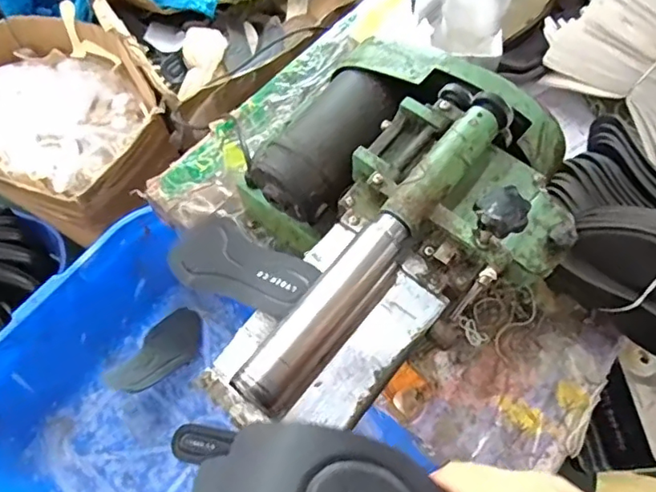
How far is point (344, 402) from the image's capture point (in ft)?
1.444

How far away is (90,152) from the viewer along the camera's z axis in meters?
1.136

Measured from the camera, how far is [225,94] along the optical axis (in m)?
1.020

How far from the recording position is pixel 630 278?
0.604 m

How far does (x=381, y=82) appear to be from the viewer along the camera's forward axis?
1.929ft

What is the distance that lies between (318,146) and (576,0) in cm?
58.6

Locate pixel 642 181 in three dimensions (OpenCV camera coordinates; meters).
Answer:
(0.357, -0.073, 0.631)

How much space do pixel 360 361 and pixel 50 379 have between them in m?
0.600

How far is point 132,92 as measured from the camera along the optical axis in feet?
4.071

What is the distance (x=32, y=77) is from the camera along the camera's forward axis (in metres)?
1.197

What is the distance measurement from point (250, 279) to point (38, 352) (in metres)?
0.493

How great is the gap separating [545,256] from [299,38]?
781 millimetres

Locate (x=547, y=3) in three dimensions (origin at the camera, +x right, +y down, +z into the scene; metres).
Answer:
(0.322, -0.356, 0.817)

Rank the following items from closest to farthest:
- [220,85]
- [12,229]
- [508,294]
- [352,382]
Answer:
[352,382], [508,294], [220,85], [12,229]

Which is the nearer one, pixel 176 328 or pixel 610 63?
pixel 610 63

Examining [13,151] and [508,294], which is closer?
[508,294]

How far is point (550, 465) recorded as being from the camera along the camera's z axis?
24.29 inches

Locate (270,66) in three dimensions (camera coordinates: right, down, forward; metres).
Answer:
(-0.110, -0.346, 1.067)

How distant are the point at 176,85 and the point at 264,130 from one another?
19.59 inches

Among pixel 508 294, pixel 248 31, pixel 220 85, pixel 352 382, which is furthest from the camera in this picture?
pixel 248 31

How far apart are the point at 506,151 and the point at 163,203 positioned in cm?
44.8

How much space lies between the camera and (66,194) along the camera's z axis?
3.635 ft

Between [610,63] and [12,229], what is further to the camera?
[12,229]
